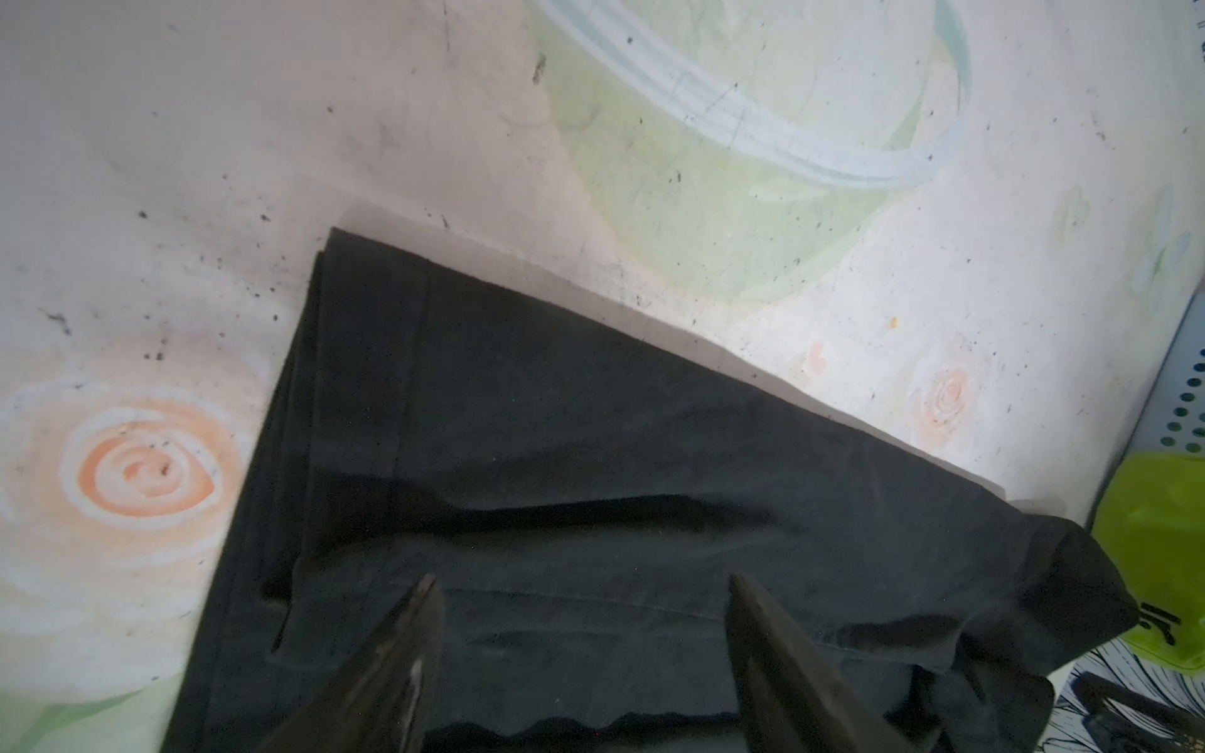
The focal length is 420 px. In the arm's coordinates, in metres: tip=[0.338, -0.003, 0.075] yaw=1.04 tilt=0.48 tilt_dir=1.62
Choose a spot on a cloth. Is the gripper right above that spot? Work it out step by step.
Cloth: at (587, 457)
Going straight down, the gripper lands at: (516, 486)
Error right in the picture ≈ 0.027 m
Error up in the picture ≈ 0.005 m
Picture right, in the arm's axes = (cos(yaw), sin(yaw)) = (cos(1.04), sin(1.04)) = (0.506, 0.862)
Picture up, in the arm's axes = (-sin(yaw), cos(yaw)) = (-0.862, 0.506)
Move = error right · picture right + error up · picture up = 0.027 · (0.506, 0.862) + 0.005 · (-0.862, 0.506) = (0.009, 0.026) m
New position = tip + move = (0.338, -0.003) + (0.009, 0.026) = (0.347, 0.023) m
Distance to move = √(0.009² + 0.026²) = 0.028 m
Lined up (within 0.02 m)? 0.028 ≥ 0.02, so no
